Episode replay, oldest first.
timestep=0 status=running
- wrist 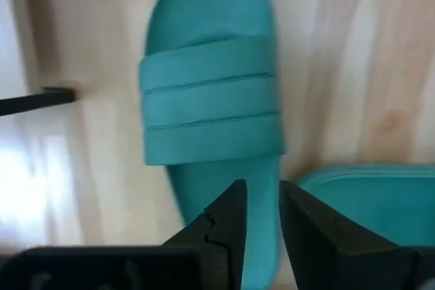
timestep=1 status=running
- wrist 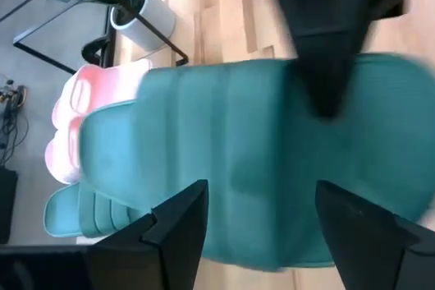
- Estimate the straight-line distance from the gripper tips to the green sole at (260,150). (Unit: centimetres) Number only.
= 1.7
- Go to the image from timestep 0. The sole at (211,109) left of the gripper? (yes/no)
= Yes
